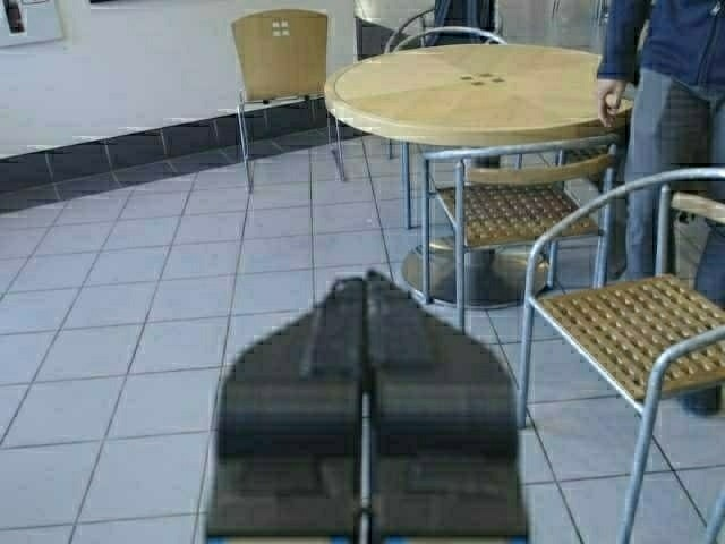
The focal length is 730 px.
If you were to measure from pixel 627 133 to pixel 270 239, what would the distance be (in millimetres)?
1381

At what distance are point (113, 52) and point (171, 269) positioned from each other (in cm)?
120.0

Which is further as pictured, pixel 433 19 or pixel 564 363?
pixel 433 19

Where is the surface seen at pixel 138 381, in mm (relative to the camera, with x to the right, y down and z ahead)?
(-701, 353, 2044)

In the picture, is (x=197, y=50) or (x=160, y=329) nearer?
(x=160, y=329)

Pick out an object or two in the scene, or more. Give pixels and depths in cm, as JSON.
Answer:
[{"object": "round table", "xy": [476, 92], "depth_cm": 206.7}]

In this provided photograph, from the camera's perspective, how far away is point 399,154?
11.166 ft

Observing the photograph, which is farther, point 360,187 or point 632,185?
point 360,187

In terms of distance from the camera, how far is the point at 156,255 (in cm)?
268.2

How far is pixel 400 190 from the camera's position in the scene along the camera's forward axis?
3.044 meters

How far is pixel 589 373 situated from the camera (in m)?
1.974

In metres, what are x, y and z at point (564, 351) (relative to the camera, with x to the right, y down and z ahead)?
(0.489, 0.273, 2.060)

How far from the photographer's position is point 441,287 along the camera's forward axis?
7.628 ft

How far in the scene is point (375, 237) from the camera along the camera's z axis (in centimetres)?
270.5

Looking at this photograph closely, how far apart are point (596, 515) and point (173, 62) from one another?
2.671 metres

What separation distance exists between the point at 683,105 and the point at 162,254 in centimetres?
184.7

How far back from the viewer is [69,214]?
119.62 inches

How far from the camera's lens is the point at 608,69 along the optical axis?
1.763 metres
